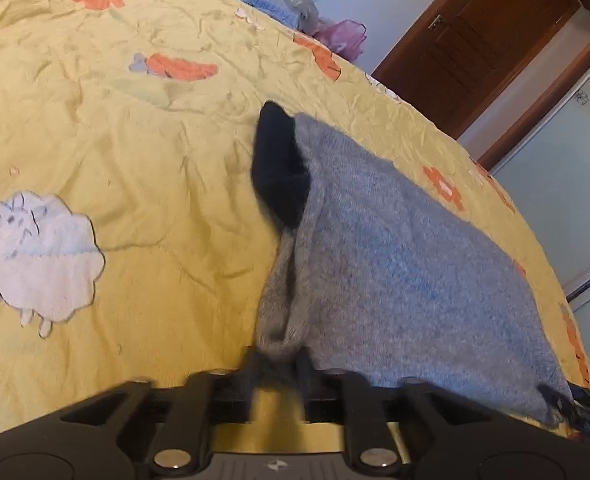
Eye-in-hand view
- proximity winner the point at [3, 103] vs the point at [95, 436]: point at [95, 436]
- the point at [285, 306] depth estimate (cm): 17.1
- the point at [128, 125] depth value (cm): 20.2
